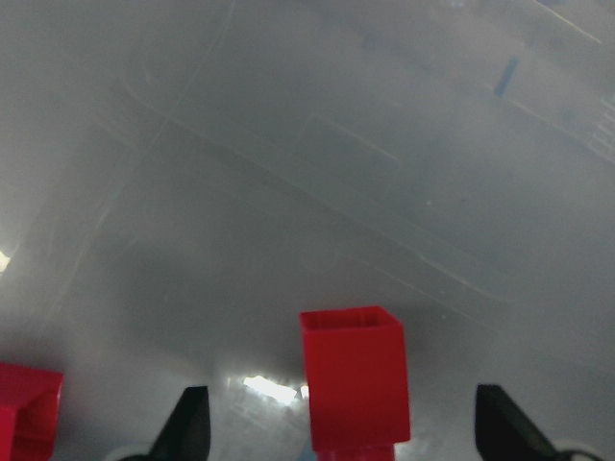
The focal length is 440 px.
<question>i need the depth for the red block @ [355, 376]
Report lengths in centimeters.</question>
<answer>It's 13.7 cm away.</answer>
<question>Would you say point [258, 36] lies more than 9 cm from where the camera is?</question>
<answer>Yes</answer>
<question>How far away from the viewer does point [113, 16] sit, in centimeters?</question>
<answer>It's about 15.7 cm away.</answer>
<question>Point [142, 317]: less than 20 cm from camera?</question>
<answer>Yes</answer>
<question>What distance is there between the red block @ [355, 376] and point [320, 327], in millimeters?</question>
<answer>About 27 mm, straight-line.</answer>
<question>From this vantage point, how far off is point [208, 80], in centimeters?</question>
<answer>Roughly 16.1 cm.</answer>
